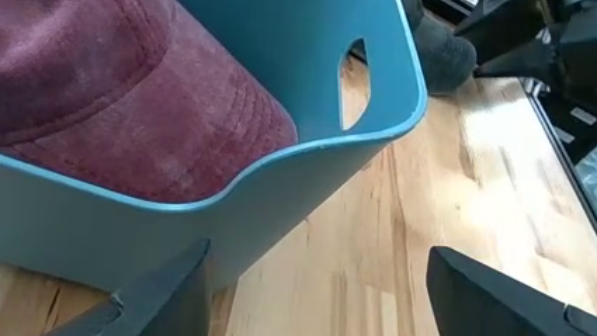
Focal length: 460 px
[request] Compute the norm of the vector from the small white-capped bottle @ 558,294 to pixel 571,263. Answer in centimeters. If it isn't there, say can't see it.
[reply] can't see it
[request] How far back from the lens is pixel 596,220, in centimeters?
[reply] 41.6 centimeters
